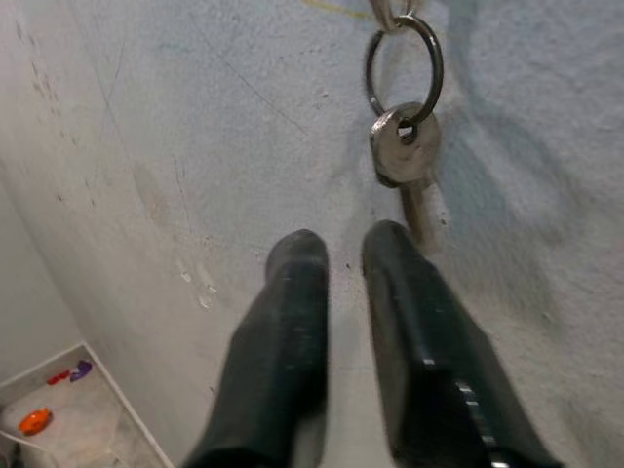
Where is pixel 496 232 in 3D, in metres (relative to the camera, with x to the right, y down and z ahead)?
(0.056, 0.001, 0.119)

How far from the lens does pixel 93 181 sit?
0.431 metres

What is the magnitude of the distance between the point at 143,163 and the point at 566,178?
0.941 feet

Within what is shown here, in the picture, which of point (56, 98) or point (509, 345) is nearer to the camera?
point (509, 345)

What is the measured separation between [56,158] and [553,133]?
1.917ft

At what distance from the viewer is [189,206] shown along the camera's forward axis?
0.274m

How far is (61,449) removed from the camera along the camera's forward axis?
104.4cm

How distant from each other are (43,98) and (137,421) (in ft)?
2.978

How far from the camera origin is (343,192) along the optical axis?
0.159 m

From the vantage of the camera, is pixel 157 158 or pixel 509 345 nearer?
pixel 509 345

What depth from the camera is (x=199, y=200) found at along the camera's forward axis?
0.847ft

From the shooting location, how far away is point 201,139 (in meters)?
0.224

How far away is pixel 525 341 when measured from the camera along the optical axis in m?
0.128

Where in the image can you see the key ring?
[405,61]

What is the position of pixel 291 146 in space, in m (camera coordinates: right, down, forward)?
(-0.010, -0.036, 0.171)

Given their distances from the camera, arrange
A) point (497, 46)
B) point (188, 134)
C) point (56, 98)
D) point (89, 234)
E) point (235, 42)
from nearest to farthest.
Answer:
1. point (497, 46)
2. point (235, 42)
3. point (188, 134)
4. point (56, 98)
5. point (89, 234)

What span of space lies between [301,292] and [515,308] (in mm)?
86

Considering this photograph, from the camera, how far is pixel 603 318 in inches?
4.21
